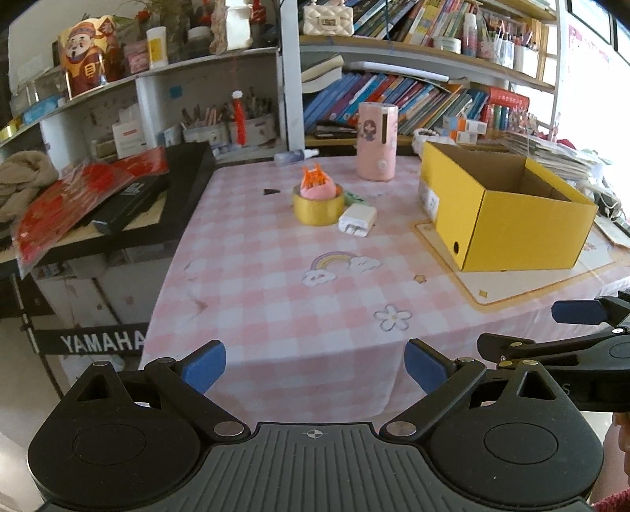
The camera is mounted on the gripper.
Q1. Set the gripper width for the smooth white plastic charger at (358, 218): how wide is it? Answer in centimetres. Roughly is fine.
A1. About 5 cm.

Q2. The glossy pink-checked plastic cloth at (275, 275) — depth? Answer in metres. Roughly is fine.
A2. Maybe 0.36 m.

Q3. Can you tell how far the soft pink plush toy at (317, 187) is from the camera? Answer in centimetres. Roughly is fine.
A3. About 42 cm.

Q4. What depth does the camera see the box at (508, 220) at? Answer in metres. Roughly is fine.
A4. Around 0.30 m.

